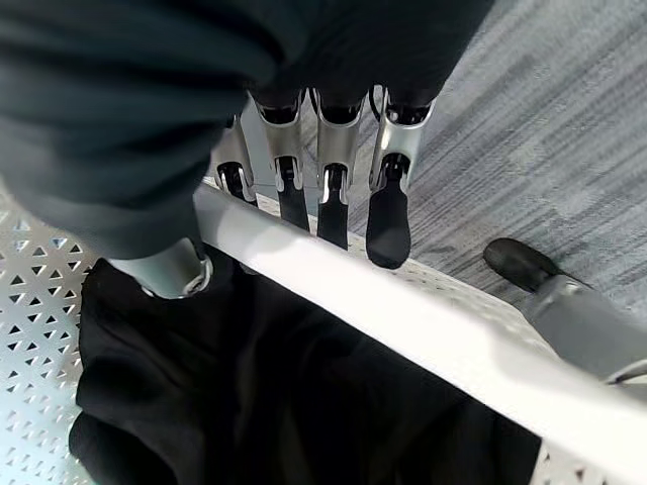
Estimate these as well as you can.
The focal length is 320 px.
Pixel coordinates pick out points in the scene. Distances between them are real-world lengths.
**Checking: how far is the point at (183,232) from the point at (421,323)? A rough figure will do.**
Approx. 6 cm

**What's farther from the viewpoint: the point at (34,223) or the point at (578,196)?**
The point at (578,196)

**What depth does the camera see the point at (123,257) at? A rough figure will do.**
Approx. 7 cm

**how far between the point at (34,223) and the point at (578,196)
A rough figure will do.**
Approx. 73 cm

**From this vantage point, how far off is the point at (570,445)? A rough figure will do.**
Approx. 7 cm

